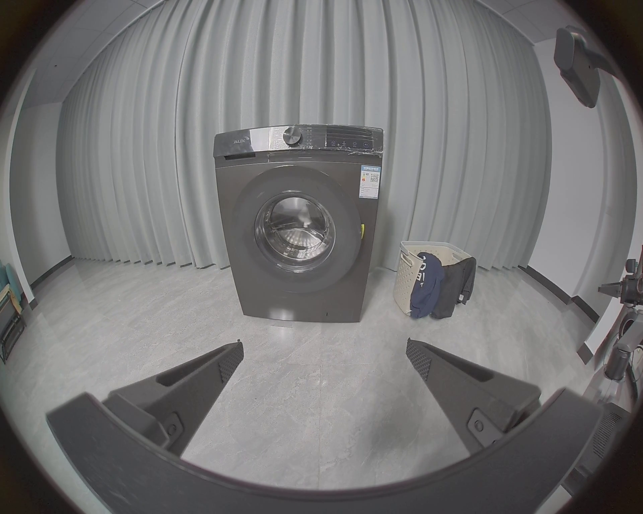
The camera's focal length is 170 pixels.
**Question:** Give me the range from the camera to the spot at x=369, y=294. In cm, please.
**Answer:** 106.7

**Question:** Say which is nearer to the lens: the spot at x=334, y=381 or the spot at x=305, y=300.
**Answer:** spot at x=334, y=381

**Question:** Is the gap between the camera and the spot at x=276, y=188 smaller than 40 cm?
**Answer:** no

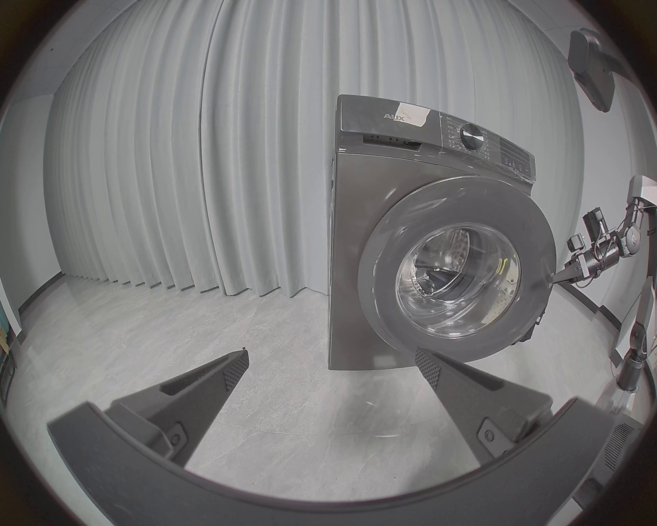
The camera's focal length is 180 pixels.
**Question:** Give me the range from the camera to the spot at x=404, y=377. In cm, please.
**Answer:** 59.7

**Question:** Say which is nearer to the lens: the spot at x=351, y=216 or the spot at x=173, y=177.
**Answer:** spot at x=351, y=216

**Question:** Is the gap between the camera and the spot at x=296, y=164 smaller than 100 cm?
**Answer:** yes

